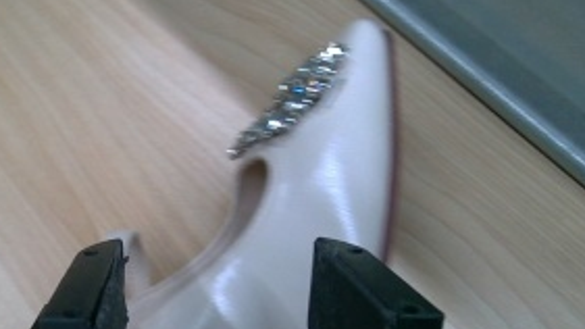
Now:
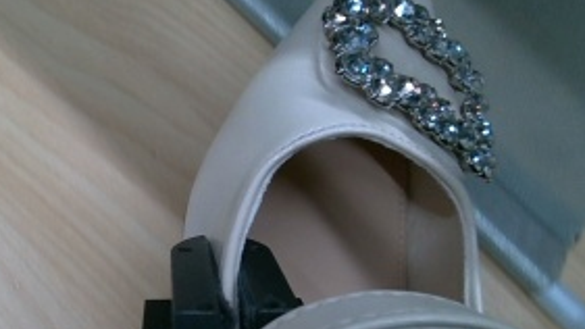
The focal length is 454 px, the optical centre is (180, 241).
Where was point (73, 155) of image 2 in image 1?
[206, 97]
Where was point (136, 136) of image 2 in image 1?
[258, 83]
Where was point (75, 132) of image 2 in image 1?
[209, 80]
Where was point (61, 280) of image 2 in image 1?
[194, 190]
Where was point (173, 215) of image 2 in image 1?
hidden
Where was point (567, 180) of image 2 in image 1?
out of view
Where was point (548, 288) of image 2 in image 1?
out of view
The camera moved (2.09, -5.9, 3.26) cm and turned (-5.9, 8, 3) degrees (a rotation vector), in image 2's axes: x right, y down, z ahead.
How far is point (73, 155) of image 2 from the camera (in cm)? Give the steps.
Same point in image 1: (206, 97)
Lens distortion: small
Corrected for the turn = (206, 97) rotated by (5.9, -8, -3) degrees = (133, 44)
Disparity in y = 44 - 155 = -111 px
Pixels from centre = 44 - 241 = -197 px
Depth = (focal length * move down - pixels from centre * move ahead) / disparity = (454 * (-5.9) - (-197) * 3.26) / (-111) = (-2678.6 - (-642.22)) / (-111) = -2036.38 / (-111) = 18.3 cm
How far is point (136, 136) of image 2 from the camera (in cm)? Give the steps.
Same point in image 1: (258, 83)
Lens distortion: small
Corrected for the turn = (258, 83) rotated by (5.9, -8, -3) degrees = (186, 29)
Disparity in y = 29 - 136 = -107 px
Pixels from centre = 29 - 241 = -212 px
Depth = (focal length * move down - pixels from centre * move ahead) / disparity = (454 * (-5.9) - (-212) * 3.26) / (-107) = (-2678.6 - (-691.12)) / (-107) = -1987.48 / (-107) = 18.6 cm
